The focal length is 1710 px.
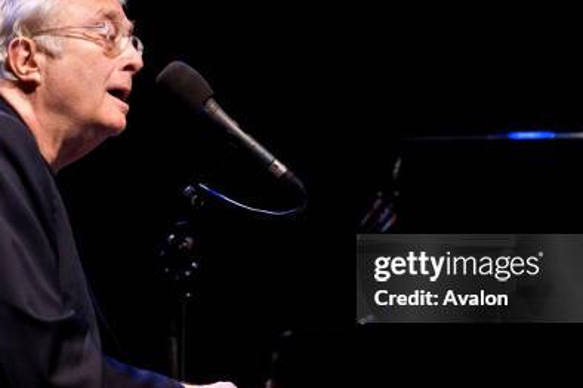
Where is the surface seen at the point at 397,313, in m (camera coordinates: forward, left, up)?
(6.36, -0.39, -0.44)

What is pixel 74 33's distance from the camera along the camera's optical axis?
4.46 meters

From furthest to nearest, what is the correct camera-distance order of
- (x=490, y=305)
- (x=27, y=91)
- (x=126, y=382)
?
1. (x=490, y=305)
2. (x=27, y=91)
3. (x=126, y=382)

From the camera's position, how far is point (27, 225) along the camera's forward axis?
3412mm

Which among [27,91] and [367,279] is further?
[367,279]

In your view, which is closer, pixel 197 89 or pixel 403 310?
pixel 197 89

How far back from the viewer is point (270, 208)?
910 cm

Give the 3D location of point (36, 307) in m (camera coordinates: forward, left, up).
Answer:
(3.27, 0.49, -0.22)

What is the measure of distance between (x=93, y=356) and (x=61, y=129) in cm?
115

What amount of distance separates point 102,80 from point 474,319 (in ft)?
6.49

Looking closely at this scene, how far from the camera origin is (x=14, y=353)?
3219 millimetres

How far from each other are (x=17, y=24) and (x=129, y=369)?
1196mm

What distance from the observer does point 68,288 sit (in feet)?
12.0

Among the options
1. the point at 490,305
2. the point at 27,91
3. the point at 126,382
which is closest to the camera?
the point at 126,382

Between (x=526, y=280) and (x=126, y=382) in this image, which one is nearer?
(x=126, y=382)

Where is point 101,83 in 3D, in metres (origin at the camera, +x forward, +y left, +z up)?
(4.52, 0.50, 0.29)

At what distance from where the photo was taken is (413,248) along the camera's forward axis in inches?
260

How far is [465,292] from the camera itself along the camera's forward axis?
6.30m

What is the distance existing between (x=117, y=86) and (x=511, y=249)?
93.5 inches

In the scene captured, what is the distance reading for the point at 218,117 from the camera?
4.63 m

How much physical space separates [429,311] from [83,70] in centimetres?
208

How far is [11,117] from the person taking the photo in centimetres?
366

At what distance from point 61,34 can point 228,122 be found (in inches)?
20.2
